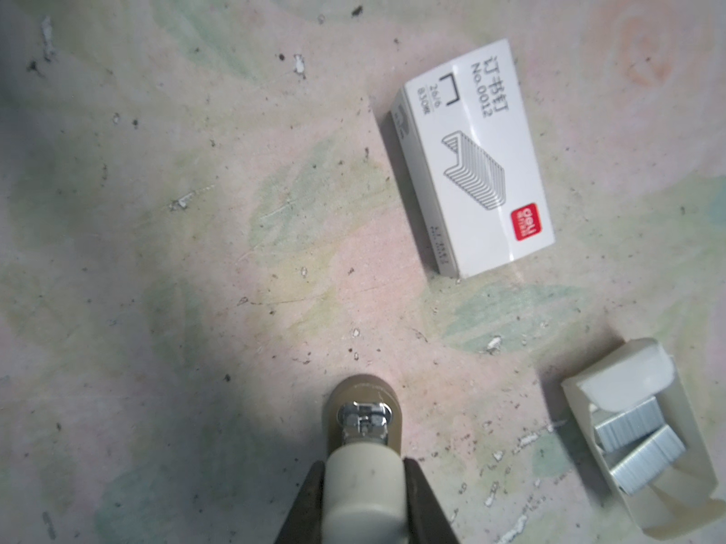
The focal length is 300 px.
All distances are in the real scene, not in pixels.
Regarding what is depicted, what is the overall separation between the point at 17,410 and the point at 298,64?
0.519ft

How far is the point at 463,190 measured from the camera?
0.090m

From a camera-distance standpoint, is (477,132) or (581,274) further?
(581,274)

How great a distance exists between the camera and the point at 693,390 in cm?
11.5

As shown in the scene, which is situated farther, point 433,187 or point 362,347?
point 362,347

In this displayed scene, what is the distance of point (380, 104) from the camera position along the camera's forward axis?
0.103 metres

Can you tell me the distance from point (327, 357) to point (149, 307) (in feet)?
0.218

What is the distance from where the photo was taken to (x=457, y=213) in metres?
0.091

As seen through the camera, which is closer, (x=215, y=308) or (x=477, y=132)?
(x=477, y=132)

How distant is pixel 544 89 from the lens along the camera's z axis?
103 millimetres

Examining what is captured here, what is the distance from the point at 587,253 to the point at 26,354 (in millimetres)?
207

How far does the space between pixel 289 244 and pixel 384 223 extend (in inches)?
1.33

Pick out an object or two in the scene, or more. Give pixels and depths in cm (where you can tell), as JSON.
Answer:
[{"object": "staples", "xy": [649, 461], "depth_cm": 11.0}, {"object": "beige stapler", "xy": [363, 420]}]

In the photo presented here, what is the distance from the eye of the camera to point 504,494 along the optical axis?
11.9 cm

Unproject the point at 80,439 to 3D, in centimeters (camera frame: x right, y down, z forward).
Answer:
(-11.1, 6.2, 11.5)

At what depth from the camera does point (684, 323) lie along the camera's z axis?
11.2 centimetres

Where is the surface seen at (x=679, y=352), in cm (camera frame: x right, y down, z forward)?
(11.9, 2.8, 11.3)

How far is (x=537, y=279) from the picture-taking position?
0.110 m
